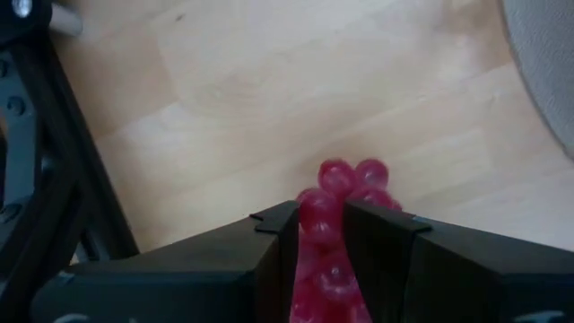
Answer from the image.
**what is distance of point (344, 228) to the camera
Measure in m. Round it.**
Its depth is about 0.10m.

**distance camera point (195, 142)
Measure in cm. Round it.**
I'd say 16cm.

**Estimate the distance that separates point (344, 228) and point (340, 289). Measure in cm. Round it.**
It's about 3cm.

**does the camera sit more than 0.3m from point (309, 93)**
No.

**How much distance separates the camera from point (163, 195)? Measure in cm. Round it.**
That's 16cm.

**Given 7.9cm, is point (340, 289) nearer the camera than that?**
No.

